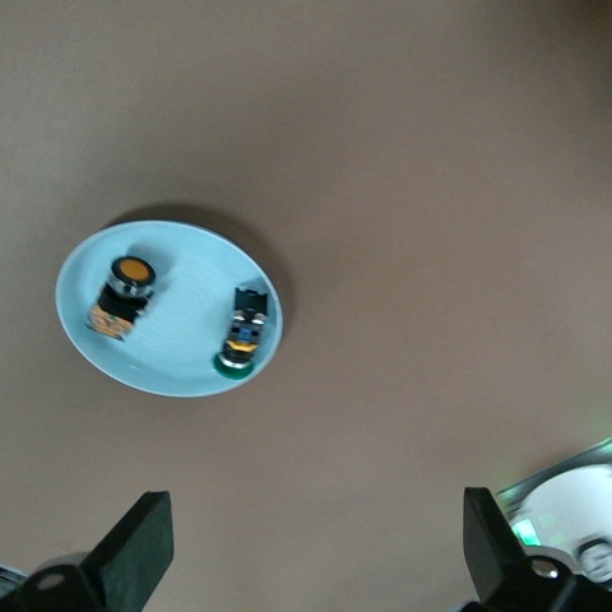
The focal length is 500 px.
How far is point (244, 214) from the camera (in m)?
0.397
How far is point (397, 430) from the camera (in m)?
0.562
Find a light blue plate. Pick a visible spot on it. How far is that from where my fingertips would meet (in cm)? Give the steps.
Where the fingertips would meet: at (321, 498), depth ~ 16.4 cm
Light blue plate: at (167, 351), depth ~ 46.8 cm
Ahead = object depth - fingertip depth = 46.8 - 16.4 = 30.4 cm
Right of the fingertips ~ -16.5 cm
Down from the fingertips ~ -2.5 cm
Distance = sqrt(ahead**2 + right**2 + down**2) = sqrt(30.4**2 + (-16.5)**2 + (-2.5)**2) = 34.7 cm
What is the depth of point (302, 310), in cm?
45.6
